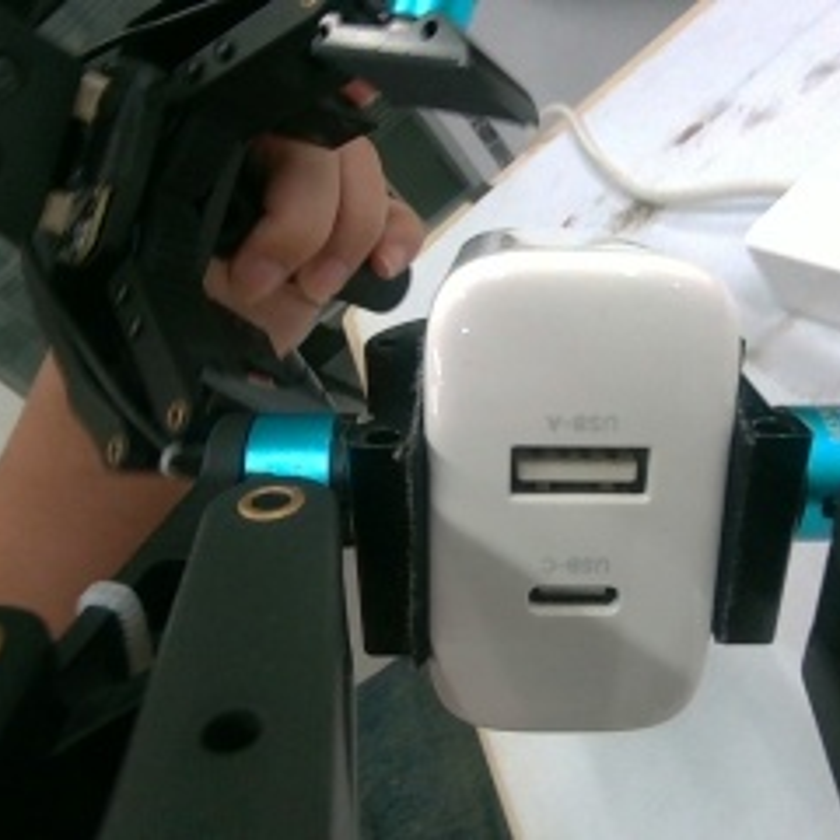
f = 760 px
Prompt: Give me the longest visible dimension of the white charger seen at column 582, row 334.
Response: Roughly 0.057 metres.

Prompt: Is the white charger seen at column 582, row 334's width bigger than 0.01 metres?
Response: Yes.

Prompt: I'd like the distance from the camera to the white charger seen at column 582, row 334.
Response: Roughly 0.081 metres.

